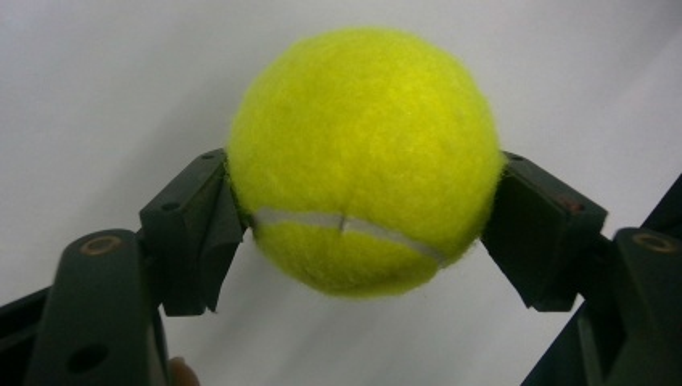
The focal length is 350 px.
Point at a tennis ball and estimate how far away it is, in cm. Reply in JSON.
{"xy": [365, 156], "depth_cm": 5.9}
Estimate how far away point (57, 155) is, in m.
0.135
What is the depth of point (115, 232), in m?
0.076
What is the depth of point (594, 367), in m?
0.067
